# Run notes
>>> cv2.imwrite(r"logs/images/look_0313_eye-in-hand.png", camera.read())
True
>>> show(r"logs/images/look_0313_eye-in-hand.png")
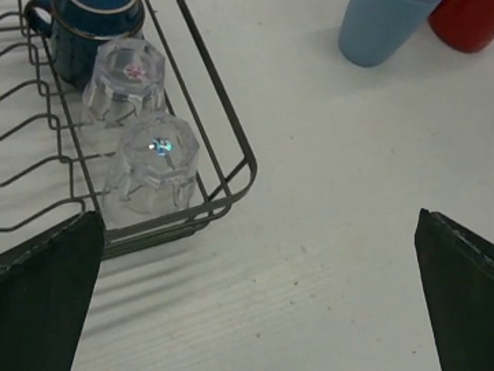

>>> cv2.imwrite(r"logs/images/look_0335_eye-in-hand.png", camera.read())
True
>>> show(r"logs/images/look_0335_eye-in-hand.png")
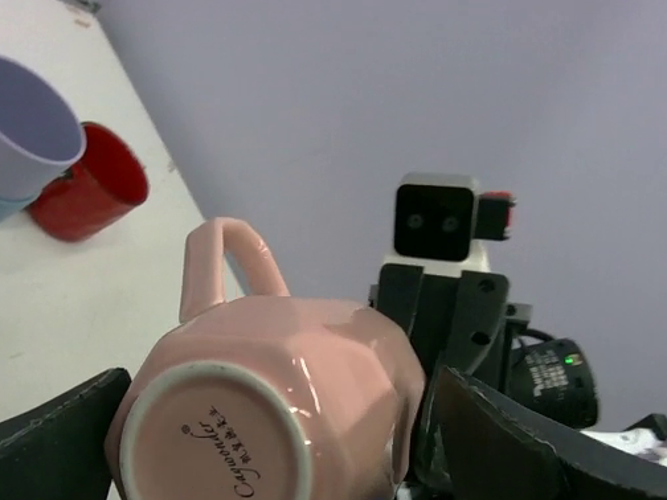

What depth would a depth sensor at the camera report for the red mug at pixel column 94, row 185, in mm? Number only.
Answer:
464
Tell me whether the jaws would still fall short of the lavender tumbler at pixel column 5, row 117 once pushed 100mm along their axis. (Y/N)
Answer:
Y.
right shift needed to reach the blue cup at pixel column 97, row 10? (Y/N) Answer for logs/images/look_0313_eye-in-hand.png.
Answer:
N.
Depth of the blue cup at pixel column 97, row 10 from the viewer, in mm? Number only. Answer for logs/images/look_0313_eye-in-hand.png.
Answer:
353
